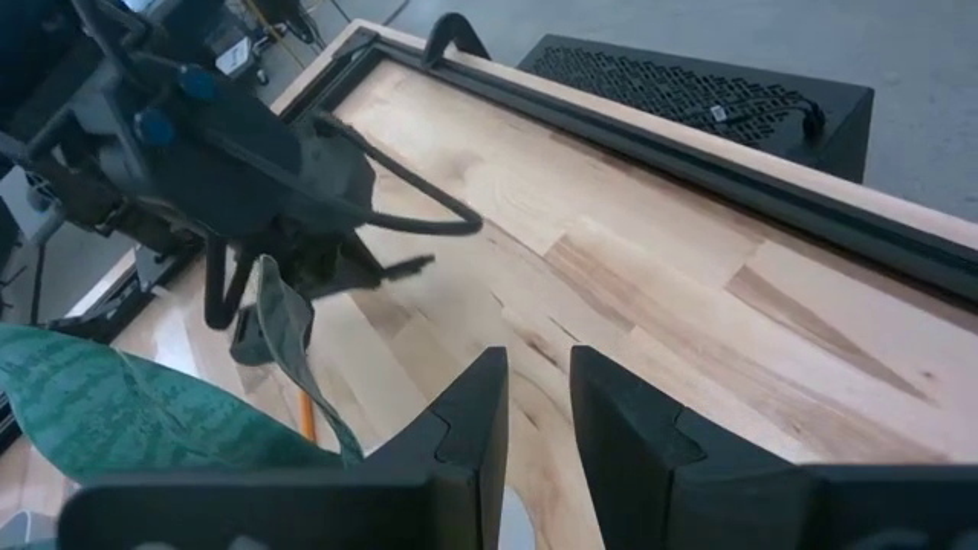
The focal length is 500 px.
Operator: Along the approach vector, what's the offset from the TCP to the leaf @ [116, 414], in cm? Just the number.
Robot: 4.7
Operator: How far should the hand move laterally to line up with the leaf @ [116, 414], in cm?
Robot: left 14.1
Operator: In the wrist cam view, is the leaf @ [116, 414] up or down from where the gripper points, and by how much, in cm?
Robot: down 4.9
